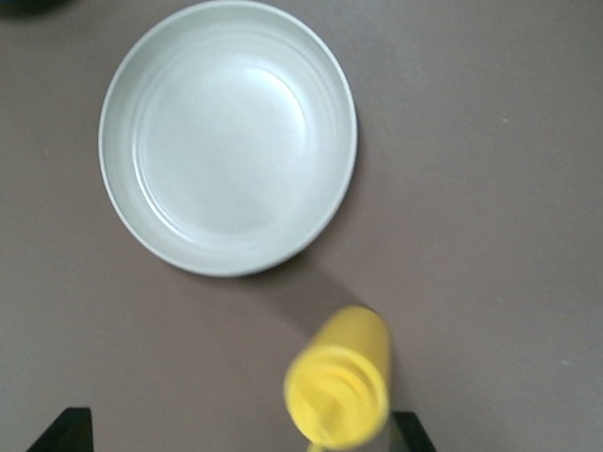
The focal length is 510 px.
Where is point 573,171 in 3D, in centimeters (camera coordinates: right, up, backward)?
(18.0, 3.6, -34.3)

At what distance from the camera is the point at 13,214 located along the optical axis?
0.43m

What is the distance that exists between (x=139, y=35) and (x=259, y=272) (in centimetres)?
21.5

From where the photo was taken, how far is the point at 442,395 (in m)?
0.36

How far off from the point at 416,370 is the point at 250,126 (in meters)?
0.22

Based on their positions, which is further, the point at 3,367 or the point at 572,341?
the point at 3,367

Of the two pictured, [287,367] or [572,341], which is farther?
[287,367]

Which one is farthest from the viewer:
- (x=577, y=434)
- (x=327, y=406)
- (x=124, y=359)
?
(x=124, y=359)

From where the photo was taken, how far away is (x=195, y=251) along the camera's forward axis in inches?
14.90

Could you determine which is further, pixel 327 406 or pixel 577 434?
pixel 577 434

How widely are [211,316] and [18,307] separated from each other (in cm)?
18.1

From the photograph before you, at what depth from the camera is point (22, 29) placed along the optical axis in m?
0.43

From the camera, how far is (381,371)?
0.25m

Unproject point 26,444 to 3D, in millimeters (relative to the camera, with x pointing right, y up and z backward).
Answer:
(-243, -194, -430)

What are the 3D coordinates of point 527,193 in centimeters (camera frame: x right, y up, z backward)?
(15.3, 2.1, -34.8)

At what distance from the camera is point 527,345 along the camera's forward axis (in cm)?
34.7

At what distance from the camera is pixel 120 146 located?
0.39m

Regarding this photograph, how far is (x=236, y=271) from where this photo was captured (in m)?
0.36

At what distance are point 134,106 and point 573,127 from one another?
31.5cm

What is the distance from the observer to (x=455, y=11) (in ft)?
1.17

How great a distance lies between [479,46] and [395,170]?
0.332 ft

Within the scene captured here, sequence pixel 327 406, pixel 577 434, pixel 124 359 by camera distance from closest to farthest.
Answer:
pixel 327 406
pixel 577 434
pixel 124 359

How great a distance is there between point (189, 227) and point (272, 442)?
17.8cm
